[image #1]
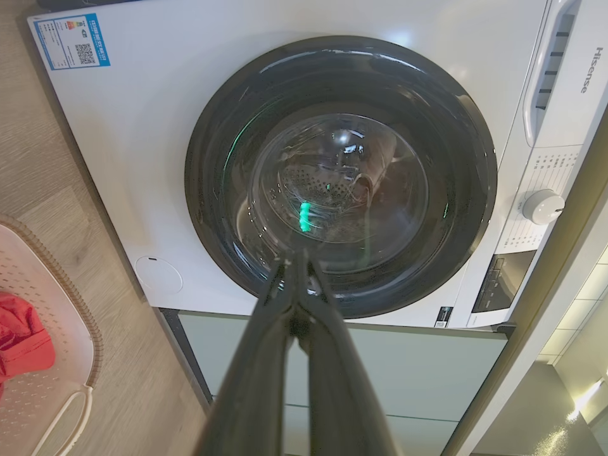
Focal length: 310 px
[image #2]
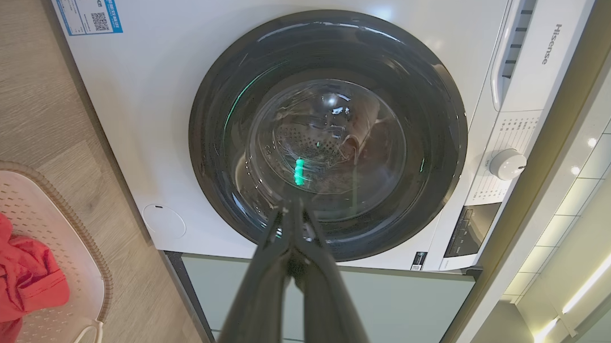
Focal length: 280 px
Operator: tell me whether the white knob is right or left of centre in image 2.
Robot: right
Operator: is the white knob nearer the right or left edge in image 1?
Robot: right
